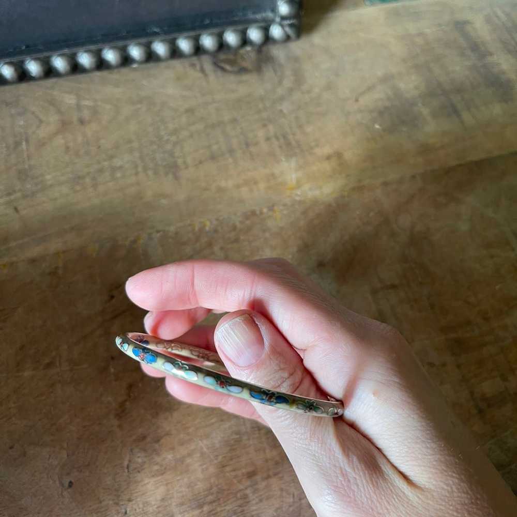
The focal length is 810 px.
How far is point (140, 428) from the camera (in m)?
0.276
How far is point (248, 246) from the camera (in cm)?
30.5
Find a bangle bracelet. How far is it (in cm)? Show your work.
Position in the image: (214, 374)
Opposite edges: (115, 338), (340, 415)
Span in the image = sqrt((340 - 115)^2 + (415 - 338)^2) = 238 px
Actual span: about 6.7 cm
Depth = focal length * actual span / span in the image = 810 * 6.7 / 238 = 22.8 cm
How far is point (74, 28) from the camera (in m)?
0.324
